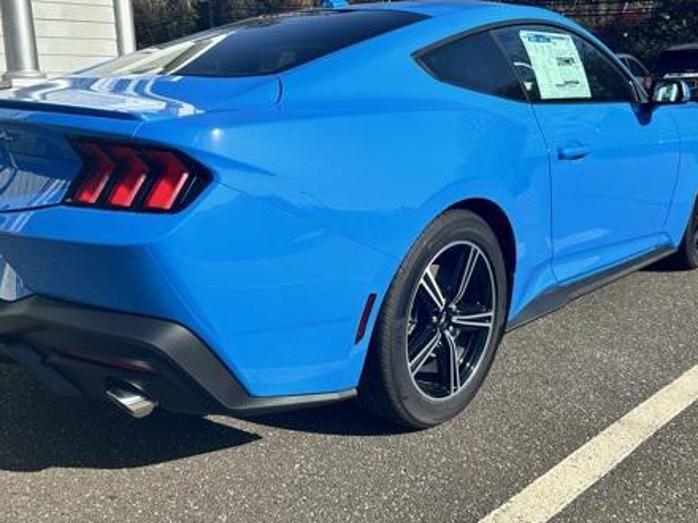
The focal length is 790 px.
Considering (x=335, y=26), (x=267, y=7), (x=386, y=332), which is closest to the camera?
(x=386, y=332)

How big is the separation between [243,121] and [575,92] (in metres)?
1.84

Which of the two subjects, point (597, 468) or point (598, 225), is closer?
point (597, 468)

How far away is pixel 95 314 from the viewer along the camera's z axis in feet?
6.59

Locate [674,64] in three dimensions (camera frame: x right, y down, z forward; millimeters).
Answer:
(5474, -3327, 13619)

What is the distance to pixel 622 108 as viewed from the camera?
11.9 feet

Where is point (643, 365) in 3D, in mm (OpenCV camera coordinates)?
(1228, 434, 3390)

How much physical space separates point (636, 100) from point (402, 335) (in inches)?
80.3

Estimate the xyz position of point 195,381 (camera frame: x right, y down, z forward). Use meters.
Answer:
(-0.40, 0.31, 2.03)

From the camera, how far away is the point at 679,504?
7.68ft

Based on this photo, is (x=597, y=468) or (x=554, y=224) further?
(x=554, y=224)

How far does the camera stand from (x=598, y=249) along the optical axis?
353cm

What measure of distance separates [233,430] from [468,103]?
54.7 inches

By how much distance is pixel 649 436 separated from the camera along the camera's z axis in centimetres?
275

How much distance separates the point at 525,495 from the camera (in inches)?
93.6

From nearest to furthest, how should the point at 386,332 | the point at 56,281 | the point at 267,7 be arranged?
1. the point at 56,281
2. the point at 386,332
3. the point at 267,7

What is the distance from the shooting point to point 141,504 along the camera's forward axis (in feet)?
7.52

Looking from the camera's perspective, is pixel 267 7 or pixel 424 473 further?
pixel 267 7

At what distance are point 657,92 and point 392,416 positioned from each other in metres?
2.28

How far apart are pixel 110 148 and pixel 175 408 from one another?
0.72 m

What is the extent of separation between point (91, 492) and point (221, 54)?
1.54m

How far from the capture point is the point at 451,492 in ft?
7.84

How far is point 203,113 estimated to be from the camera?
6.71 feet
